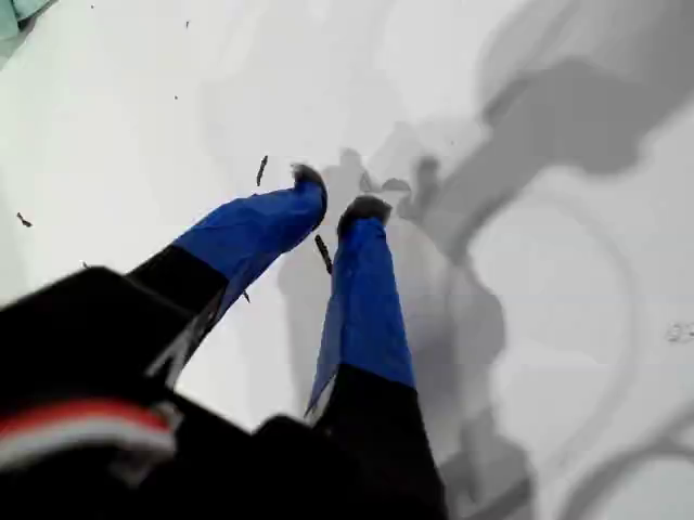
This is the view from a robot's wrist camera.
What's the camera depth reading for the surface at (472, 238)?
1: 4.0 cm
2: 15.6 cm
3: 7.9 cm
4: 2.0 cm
2
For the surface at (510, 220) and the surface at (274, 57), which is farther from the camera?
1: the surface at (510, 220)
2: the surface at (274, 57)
2
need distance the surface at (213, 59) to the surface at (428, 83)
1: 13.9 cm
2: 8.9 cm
2
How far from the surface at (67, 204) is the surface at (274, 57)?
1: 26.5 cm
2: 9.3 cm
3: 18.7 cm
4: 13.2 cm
4
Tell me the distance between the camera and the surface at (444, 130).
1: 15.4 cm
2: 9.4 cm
1
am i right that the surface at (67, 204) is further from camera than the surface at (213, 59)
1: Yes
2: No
1
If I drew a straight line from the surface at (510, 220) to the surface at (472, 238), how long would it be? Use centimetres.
1.2 cm
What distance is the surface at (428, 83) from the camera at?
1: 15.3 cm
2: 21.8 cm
1
